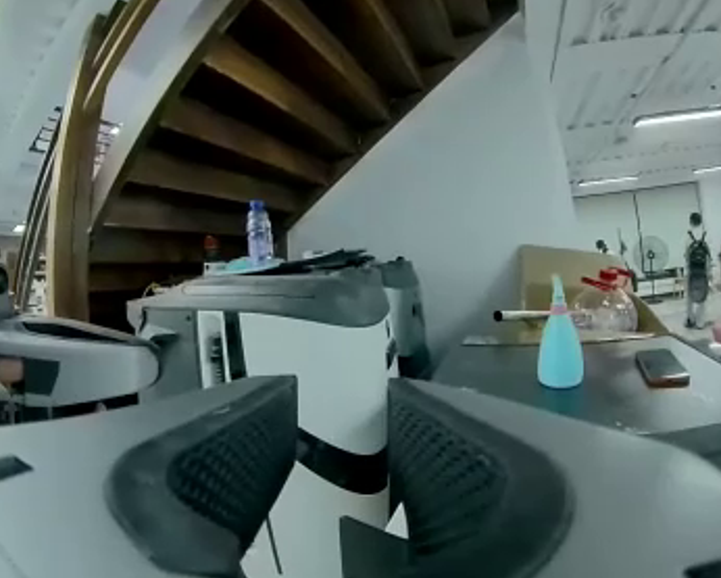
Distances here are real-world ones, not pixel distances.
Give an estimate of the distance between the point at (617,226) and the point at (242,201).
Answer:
611.6 centimetres
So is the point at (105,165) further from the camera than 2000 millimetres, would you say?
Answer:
No
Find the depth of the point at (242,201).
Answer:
161.6 centimetres
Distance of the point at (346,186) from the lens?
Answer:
192.0 centimetres
